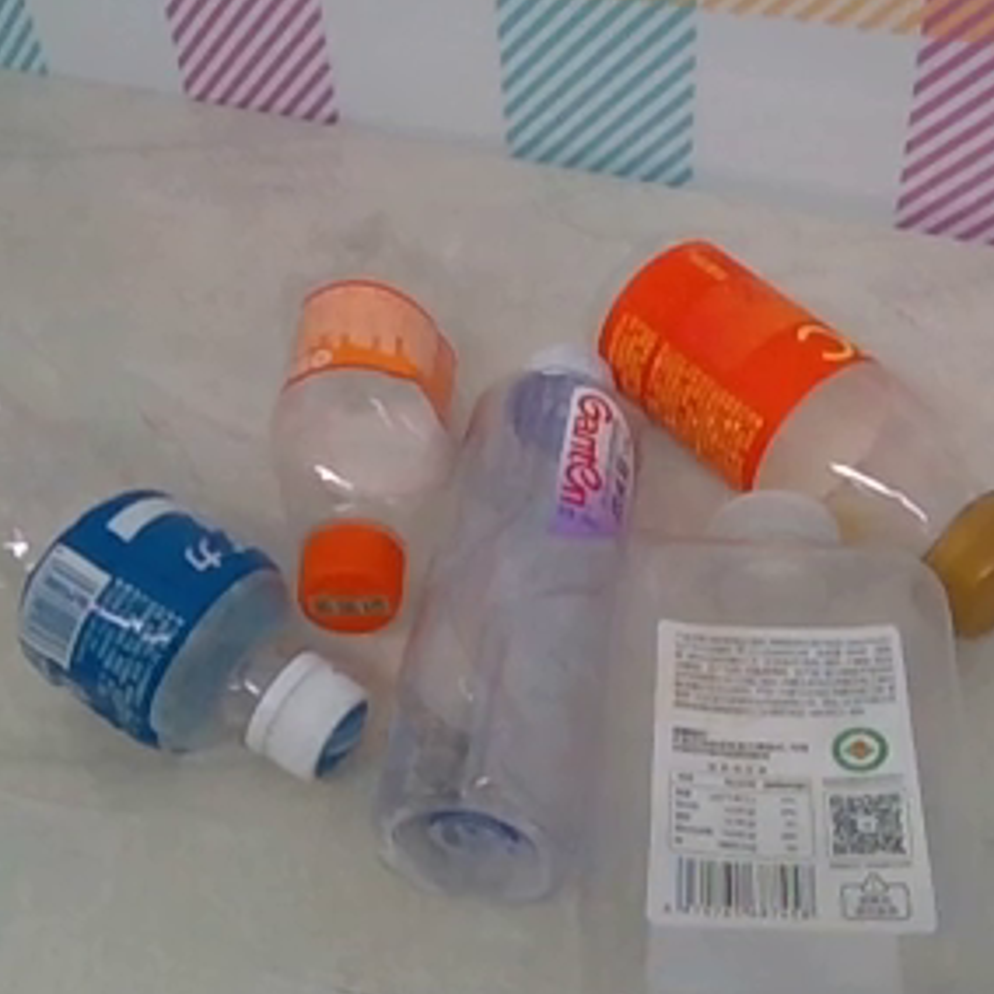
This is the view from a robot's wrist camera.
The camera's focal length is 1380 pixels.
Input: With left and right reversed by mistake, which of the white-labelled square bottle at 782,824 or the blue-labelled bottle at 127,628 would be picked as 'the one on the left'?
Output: The white-labelled square bottle.
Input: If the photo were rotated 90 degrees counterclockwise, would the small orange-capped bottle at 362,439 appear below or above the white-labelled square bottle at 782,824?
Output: Below.
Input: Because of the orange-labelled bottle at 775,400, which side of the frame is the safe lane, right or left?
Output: Left.
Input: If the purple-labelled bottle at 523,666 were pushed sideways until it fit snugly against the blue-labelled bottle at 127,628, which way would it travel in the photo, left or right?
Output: Left.
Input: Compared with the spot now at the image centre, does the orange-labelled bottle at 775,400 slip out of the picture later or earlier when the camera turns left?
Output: Earlier.
